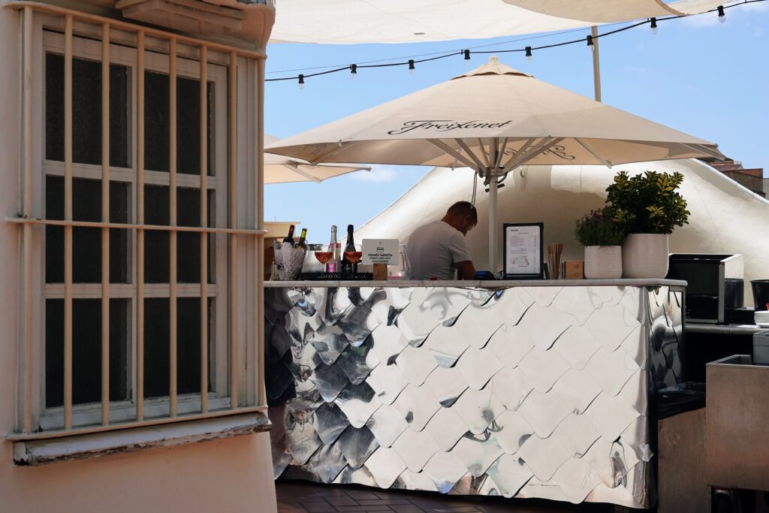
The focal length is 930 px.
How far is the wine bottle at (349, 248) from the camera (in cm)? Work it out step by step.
Edge pixels: (349, 224), (349, 275)
Physical size ≈ 28.5 cm
Size in the image = 275 − 224 = 51 px
Distance = focal length × physical size ÷ size in the image = 930 × 28.5 ÷ 51 = 519.7 cm
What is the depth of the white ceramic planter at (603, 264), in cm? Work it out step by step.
Edge pixels: (583, 262), (622, 262)
Physical size ≈ 19.3 cm
Size in the image = 622 − 583 = 39 px
Distance = focal length × physical size ÷ size in the image = 930 × 19.3 ÷ 39 = 460.2 cm
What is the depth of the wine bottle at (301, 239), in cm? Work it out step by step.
Edge pixels: (304, 227), (304, 250)
Physical size ≈ 13.5 cm
Size in the image = 250 − 227 = 23 px
Distance = focal length × physical size ÷ size in the image = 930 × 13.5 ÷ 23 = 545.9 cm
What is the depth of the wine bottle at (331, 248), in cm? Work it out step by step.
Edge pixels: (334, 225), (331, 273)
Physical size ≈ 27.2 cm
Size in the image = √((334 − 331)² + (273 − 225)²) = 48 px
Distance = focal length × physical size ÷ size in the image = 930 × 27.2 ÷ 48 = 527.0 cm
